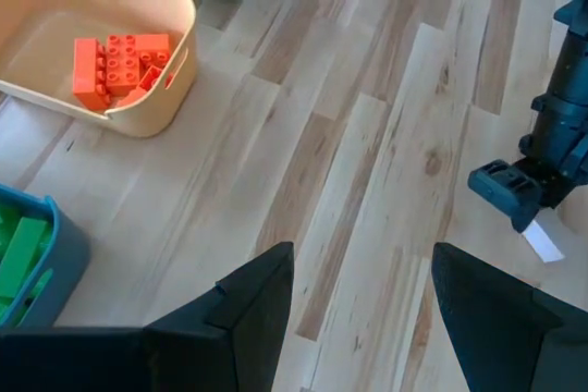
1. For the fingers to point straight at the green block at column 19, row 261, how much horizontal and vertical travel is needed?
Left 26.9 cm; down 9.0 cm.
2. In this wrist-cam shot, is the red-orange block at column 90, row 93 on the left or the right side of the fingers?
Left.
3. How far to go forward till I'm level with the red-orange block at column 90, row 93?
25.8 cm.
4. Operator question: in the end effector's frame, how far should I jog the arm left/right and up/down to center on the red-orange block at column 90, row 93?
Left 25.1 cm; up 3.7 cm.
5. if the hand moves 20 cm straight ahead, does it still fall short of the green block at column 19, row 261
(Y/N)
N.
